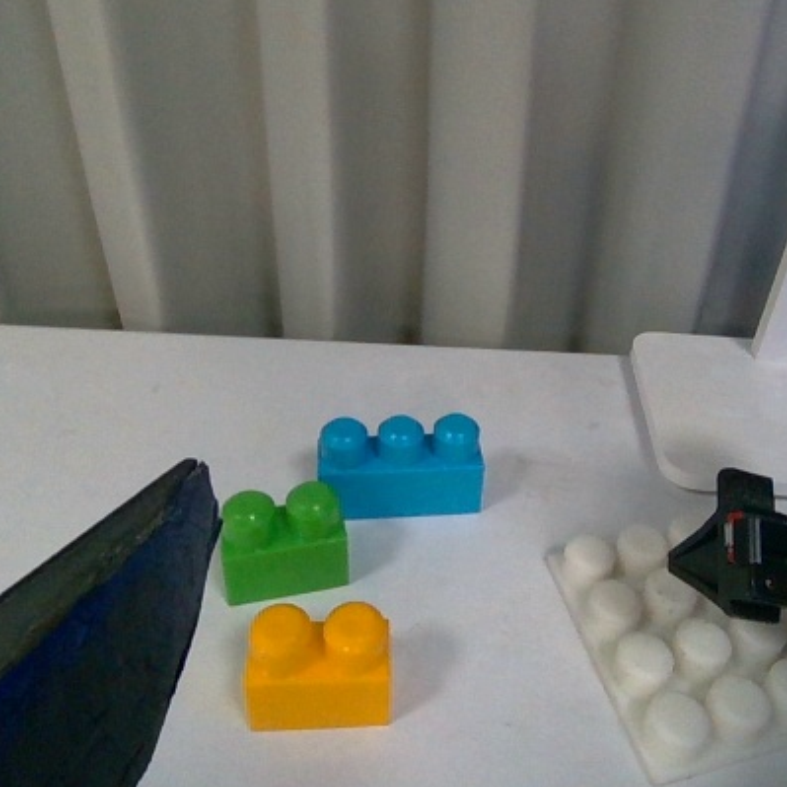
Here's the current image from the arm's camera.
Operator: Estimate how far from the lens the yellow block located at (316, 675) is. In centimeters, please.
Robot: 33.9
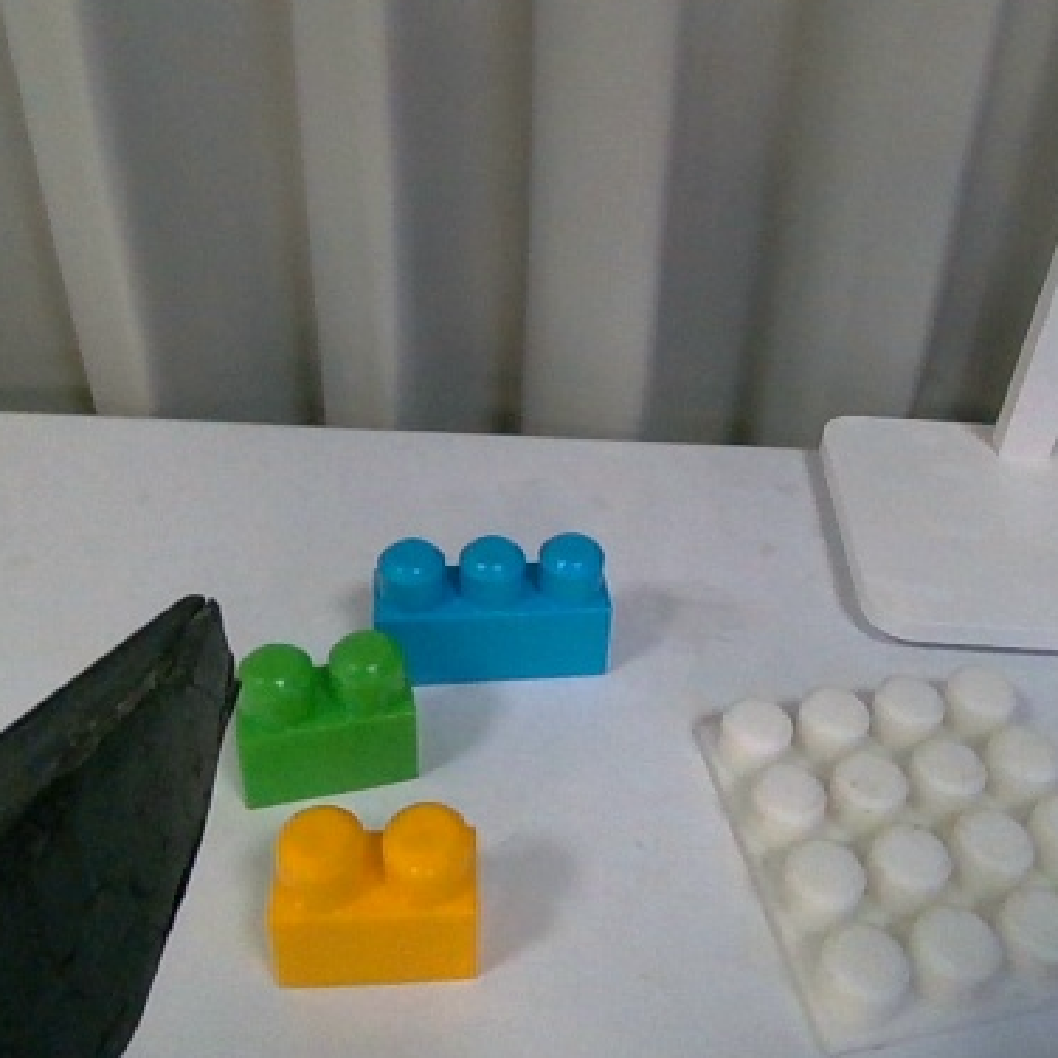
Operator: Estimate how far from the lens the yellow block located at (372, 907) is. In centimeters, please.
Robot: 33.9
